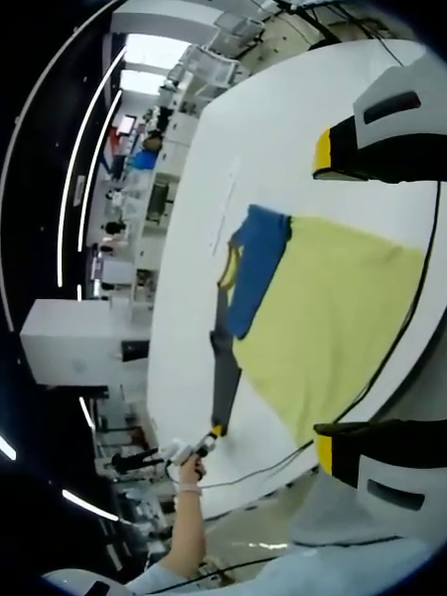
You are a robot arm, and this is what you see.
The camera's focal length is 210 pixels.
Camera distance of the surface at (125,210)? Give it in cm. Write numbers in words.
Two hundred seven centimetres
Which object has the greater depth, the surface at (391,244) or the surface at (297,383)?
The surface at (297,383)
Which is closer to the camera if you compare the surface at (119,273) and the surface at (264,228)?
The surface at (264,228)
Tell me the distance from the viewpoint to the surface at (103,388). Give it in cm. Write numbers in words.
Two hundred eighty-nine centimetres
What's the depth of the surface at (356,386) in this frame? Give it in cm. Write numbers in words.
Twenty-four centimetres
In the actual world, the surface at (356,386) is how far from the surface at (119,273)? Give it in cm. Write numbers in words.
Two hundred sixty-two centimetres
